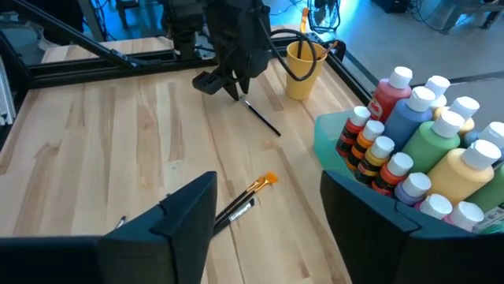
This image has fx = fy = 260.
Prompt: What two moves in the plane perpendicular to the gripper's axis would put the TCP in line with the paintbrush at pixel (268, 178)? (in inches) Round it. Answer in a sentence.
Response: Move 1in to the right and 6in down.

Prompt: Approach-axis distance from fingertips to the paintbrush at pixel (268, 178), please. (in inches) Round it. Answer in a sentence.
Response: It's 11in.

